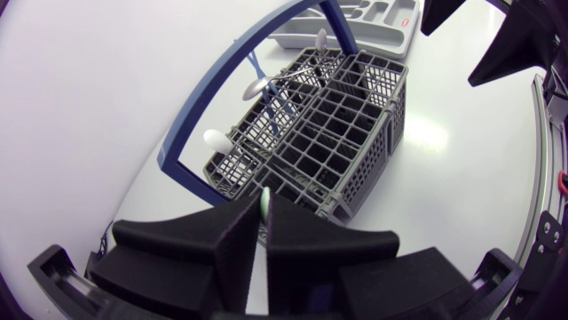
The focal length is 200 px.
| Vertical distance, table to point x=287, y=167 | 11.5 cm |
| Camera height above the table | 26.2 cm |
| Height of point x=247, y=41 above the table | 21.6 cm |
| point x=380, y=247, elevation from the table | 21.2 cm |
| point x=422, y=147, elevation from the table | 0.0 cm |
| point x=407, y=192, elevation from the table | 0.0 cm |
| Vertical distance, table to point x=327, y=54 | 12.0 cm |
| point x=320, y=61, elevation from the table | 11.8 cm |
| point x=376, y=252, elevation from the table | 21.2 cm |
